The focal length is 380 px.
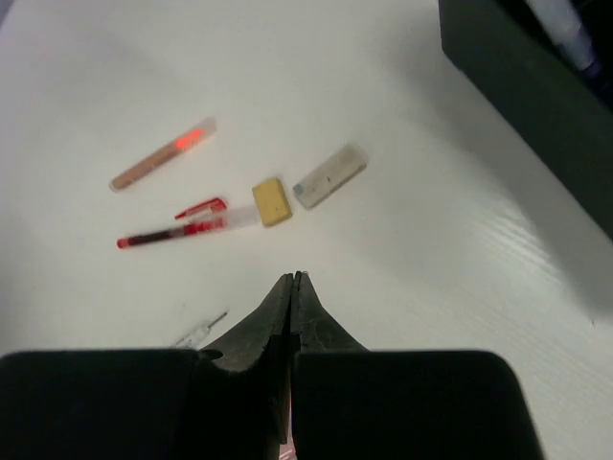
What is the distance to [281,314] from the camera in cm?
10.1

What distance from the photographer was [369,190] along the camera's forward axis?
27.5 centimetres

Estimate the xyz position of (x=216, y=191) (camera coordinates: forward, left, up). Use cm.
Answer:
(32.0, 7.7, 3.5)

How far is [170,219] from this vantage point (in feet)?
1.09

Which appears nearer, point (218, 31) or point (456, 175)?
point (456, 175)

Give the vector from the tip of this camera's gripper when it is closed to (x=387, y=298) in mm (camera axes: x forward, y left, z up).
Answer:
(111, -60, -26)

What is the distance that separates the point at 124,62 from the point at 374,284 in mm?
332

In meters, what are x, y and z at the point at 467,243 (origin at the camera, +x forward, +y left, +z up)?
(0.248, -0.105, -0.007)

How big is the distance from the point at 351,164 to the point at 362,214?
1.45 inches

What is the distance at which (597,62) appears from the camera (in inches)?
6.40

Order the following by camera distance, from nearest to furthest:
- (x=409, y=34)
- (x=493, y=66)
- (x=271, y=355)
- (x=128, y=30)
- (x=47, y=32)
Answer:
(x=271, y=355) → (x=493, y=66) → (x=409, y=34) → (x=128, y=30) → (x=47, y=32)

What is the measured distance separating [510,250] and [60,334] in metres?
0.39

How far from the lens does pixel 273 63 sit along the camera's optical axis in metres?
0.32

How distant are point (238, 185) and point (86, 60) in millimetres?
245

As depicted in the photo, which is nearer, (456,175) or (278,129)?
(456,175)

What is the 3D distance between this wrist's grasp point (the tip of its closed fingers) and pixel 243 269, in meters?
0.16

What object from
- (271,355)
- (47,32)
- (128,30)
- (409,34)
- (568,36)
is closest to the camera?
(271,355)

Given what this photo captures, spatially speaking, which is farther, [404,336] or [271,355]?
[404,336]

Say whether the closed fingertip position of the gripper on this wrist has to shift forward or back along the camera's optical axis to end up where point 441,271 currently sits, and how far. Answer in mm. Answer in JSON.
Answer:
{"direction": "forward", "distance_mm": 102}

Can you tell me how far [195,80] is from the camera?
1.129 feet

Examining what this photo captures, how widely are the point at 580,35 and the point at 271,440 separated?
0.18 meters

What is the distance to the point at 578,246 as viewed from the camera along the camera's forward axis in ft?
0.74

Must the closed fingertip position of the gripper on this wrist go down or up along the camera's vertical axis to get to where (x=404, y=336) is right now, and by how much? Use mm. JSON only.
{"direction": "down", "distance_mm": 50}

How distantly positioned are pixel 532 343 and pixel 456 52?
0.19 metres

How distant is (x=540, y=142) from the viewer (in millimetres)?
214

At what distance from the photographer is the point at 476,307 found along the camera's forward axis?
0.24 metres

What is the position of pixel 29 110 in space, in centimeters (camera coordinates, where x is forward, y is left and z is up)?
(41.9, 31.3, 13.7)
